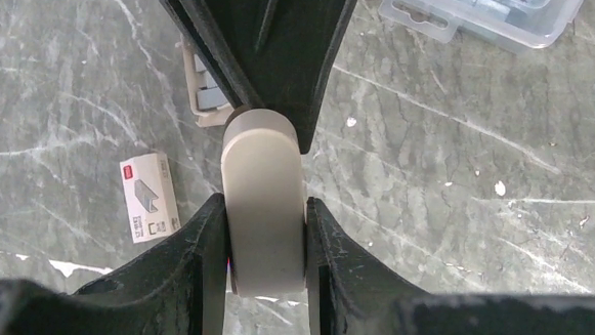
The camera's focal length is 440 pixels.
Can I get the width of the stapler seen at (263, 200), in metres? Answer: 0.02
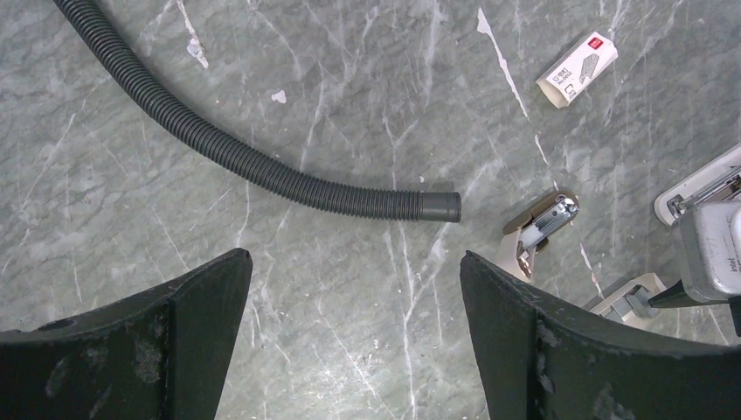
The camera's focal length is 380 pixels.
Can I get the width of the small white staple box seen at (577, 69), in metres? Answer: 0.03
